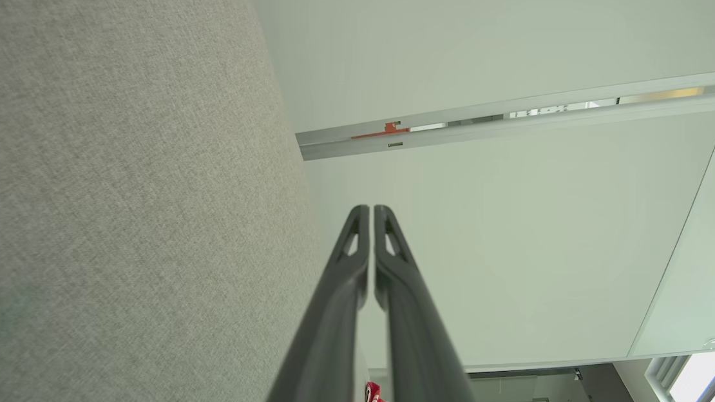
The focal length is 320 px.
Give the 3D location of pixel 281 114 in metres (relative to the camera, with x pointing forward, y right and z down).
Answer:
(0.373, -0.090, -0.103)

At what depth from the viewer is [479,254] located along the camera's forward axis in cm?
88.8

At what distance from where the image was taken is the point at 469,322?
103.7cm

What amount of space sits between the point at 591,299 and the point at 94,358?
1.172m

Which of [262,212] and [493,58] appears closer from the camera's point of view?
[262,212]

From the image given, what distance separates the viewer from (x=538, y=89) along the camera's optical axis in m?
0.652

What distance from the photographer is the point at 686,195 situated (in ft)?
2.391

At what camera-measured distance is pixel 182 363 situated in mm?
189

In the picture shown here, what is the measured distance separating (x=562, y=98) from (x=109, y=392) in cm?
81.0

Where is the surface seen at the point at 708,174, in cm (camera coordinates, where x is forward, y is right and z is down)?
(70.0, 83.5, -6.2)

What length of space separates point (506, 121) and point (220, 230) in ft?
2.177

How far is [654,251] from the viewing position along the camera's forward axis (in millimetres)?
823

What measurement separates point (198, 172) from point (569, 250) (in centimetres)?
95.2

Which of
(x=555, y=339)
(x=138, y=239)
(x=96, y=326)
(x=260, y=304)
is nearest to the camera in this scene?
(x=96, y=326)

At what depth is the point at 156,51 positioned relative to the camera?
19.4cm

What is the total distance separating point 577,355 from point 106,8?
1.439 meters

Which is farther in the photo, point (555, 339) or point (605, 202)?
point (555, 339)

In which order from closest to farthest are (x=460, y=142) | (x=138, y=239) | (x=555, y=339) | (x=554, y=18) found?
(x=138, y=239) → (x=554, y=18) → (x=460, y=142) → (x=555, y=339)

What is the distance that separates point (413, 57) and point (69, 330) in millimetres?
669

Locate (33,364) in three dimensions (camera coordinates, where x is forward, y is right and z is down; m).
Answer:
(0.119, -0.130, 0.066)

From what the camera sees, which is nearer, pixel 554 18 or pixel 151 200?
pixel 151 200

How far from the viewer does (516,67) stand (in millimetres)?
635

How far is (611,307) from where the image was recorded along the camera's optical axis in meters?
0.943
